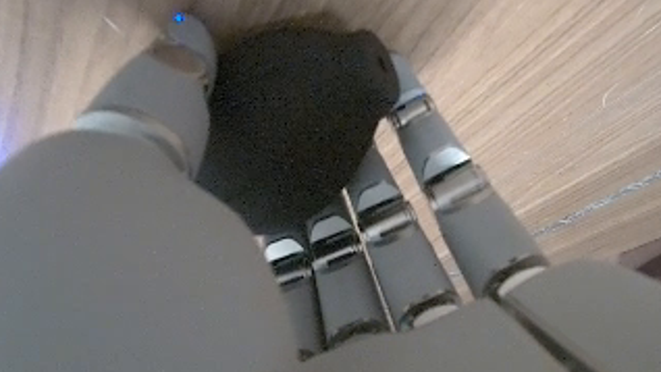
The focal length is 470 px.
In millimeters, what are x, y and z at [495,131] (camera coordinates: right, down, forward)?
(83, -24, 237)

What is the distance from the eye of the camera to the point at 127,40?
13.8 centimetres

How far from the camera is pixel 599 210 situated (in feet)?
1.313

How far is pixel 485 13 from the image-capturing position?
0.530ft

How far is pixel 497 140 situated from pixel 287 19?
14.1cm

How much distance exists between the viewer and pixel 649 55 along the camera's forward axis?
20.6 centimetres

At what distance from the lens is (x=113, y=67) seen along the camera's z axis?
14.5 centimetres

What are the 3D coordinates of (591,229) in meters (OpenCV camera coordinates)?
(0.254, 0.041, 0.454)

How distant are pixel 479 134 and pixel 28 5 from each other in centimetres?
18.9

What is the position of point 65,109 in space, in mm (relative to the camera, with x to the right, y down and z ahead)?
(-87, -23, 156)

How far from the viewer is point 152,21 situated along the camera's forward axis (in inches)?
5.28

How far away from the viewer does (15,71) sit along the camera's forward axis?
138 millimetres

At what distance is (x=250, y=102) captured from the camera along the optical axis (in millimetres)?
123

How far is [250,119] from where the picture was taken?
0.124m
